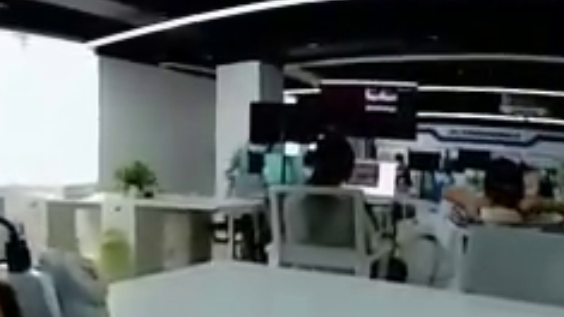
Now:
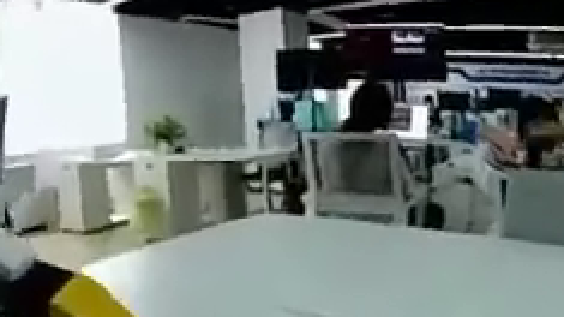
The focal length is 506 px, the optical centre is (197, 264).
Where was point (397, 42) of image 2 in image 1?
[370, 99]
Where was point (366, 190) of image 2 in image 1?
[329, 244]
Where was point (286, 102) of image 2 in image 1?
[257, 153]
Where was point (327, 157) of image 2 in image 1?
[293, 210]
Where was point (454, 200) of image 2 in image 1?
[417, 256]
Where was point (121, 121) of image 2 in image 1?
[93, 162]
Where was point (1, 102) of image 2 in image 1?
out of view
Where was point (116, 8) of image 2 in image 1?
[97, 49]
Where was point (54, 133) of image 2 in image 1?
[25, 169]
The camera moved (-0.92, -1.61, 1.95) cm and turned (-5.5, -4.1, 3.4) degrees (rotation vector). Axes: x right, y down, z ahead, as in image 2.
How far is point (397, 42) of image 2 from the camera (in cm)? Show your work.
Same point in image 1: (370, 99)
Lens distortion: too large to triangulate
Depth ≈ 258.1 cm
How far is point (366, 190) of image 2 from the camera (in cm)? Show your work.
Same point in image 1: (329, 244)
Lens distortion: too large to triangulate
Depth ≈ 213.2 cm
